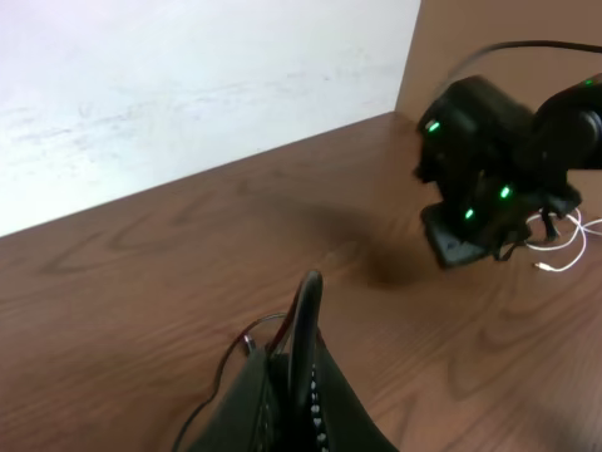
Depth estimate for the surface at column 1, row 181, please. Answer: About 21.5 in
Work out how far the surface at column 477, row 372 is from the surface at column 162, row 40. Answer: About 24.8 in
Distance, the surface at column 48, row 60 to the surface at column 200, row 93? Answer: About 9.1 in
need distance the surface at column 1, row 181 to the surface at column 270, row 226 Answer: About 15.4 in
Compute the depth of the surface at column 270, row 226 in camera coordinates. Answer: About 26.9 in
